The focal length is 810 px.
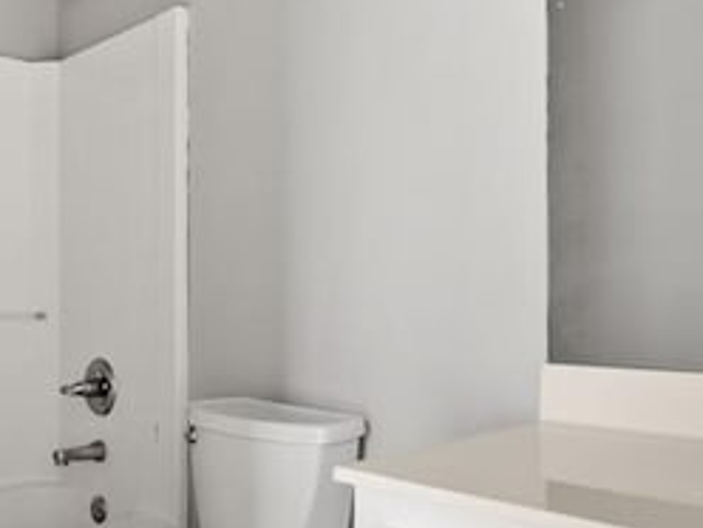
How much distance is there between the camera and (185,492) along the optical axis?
6.03 ft

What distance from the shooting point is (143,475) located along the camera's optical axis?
6.34 ft

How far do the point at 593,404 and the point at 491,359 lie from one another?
21cm

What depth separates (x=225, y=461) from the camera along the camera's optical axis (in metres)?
1.55

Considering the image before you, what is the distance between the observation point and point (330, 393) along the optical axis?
1672 millimetres

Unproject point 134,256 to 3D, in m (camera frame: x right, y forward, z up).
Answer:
(-0.58, 2.07, 0.02)

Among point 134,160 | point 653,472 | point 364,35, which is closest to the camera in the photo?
point 653,472

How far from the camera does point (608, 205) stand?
133cm

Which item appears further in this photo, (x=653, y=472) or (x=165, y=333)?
(x=165, y=333)

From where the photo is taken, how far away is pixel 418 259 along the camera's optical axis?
60.6 inches

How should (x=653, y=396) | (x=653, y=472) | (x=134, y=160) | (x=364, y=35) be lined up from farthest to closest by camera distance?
(x=134, y=160), (x=364, y=35), (x=653, y=396), (x=653, y=472)

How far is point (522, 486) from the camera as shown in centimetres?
84

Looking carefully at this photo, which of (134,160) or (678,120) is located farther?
(134,160)

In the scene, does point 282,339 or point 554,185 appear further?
point 282,339

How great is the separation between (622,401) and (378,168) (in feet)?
2.10

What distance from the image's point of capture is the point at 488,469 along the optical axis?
915 millimetres

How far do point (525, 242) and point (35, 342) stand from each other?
1.60 m

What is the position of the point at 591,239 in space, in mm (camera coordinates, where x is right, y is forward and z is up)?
(368, 1339, 33)

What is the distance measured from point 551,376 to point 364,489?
1.70 ft

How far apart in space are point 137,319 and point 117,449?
35 centimetres

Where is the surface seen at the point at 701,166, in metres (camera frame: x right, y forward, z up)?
(0.49, 1.24, 0.13)

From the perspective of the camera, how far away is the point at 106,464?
2.07 meters

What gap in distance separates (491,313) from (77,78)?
1.49m
